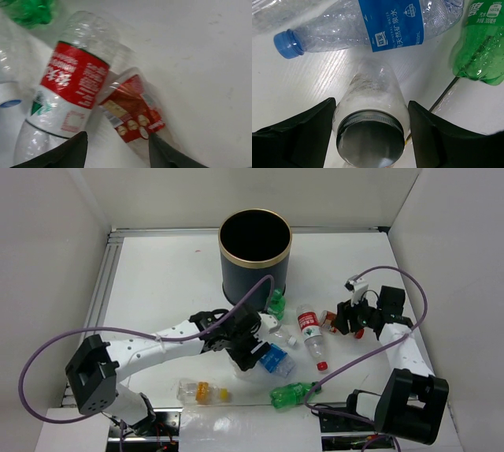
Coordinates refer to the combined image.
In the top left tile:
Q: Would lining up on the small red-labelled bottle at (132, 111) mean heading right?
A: yes
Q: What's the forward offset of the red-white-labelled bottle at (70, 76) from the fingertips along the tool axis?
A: 60 mm
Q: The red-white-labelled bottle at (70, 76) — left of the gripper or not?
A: yes
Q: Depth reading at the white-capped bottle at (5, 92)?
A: 207 mm
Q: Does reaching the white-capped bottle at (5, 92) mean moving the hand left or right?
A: left
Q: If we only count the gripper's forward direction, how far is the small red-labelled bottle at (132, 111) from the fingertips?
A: 34 mm
